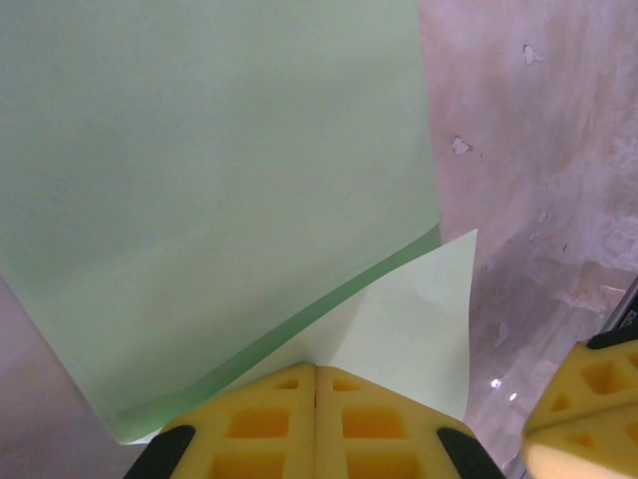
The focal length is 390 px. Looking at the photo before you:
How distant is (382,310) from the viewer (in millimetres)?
109

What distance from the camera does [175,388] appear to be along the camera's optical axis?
0.077m

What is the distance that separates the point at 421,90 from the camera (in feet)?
0.350

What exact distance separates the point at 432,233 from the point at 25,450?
11.0 cm

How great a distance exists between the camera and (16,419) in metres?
0.061

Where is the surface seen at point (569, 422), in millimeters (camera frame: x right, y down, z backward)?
(69, 48, -104)

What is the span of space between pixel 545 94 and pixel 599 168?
0.095m

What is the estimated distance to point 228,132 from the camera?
7.4 cm

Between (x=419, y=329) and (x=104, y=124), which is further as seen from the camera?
(x=419, y=329)

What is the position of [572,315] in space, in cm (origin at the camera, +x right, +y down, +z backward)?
(16.3, 4.6, -24.3)

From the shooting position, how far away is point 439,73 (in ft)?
0.360

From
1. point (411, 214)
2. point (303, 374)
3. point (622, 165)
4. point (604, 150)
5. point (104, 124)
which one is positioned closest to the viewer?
point (104, 124)

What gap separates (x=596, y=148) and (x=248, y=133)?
21.4 cm

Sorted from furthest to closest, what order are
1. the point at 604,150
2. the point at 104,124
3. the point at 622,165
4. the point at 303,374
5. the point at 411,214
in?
the point at 622,165
the point at 604,150
the point at 411,214
the point at 303,374
the point at 104,124

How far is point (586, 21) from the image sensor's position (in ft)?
0.546

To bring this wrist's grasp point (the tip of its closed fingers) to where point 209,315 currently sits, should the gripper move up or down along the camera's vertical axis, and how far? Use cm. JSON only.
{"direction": "up", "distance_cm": 2.0}

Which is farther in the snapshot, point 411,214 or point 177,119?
point 411,214

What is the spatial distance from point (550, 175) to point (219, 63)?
0.163 meters

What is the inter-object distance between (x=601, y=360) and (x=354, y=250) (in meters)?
0.082

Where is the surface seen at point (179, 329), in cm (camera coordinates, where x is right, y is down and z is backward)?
(-2.5, 1.7, -7.5)

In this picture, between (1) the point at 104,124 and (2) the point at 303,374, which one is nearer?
(1) the point at 104,124

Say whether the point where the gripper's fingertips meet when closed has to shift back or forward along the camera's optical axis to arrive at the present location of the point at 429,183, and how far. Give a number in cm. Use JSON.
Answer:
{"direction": "forward", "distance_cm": 2.4}

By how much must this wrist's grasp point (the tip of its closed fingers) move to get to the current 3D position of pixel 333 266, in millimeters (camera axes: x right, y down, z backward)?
(4, -28, -4)

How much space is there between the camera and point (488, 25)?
121 mm

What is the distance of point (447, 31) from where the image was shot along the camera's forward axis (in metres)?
0.108

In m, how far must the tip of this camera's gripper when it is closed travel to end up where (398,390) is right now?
0.043
